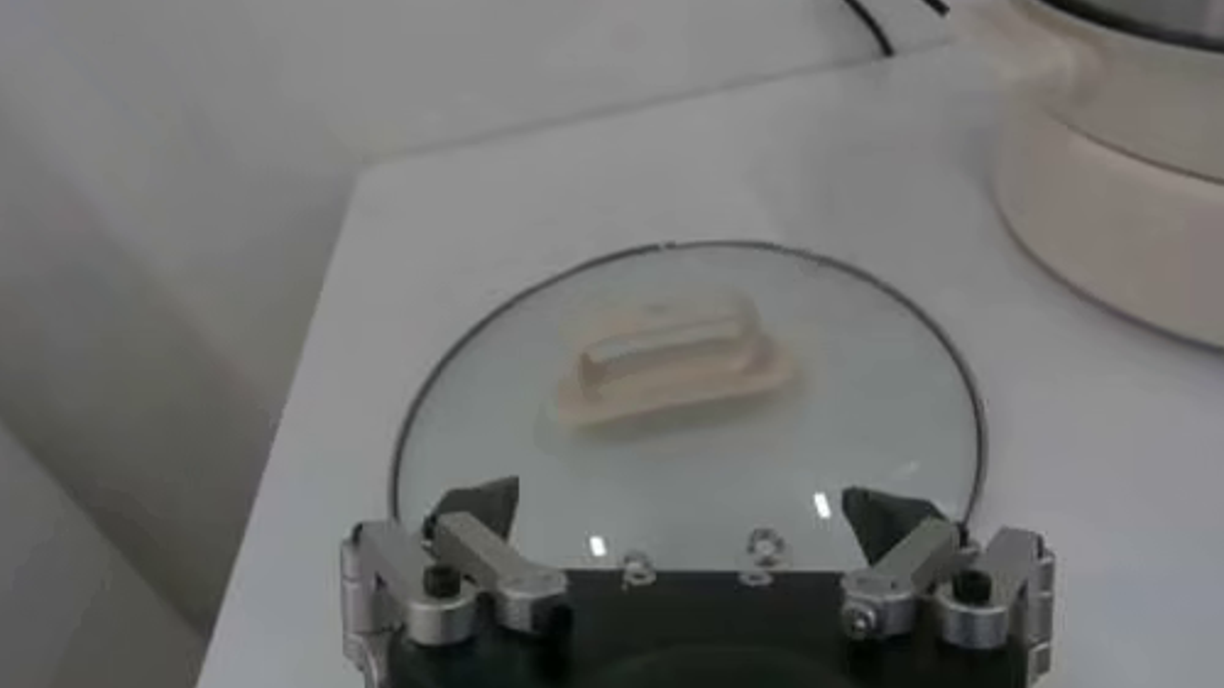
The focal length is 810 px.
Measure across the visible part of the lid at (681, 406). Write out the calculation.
True size ~ 28.3 cm
Edges: (414, 406), (977, 406)
Size in pixels = 977 - 414 = 563 px
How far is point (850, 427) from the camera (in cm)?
37.3
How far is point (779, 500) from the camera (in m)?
0.352
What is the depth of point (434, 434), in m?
0.413
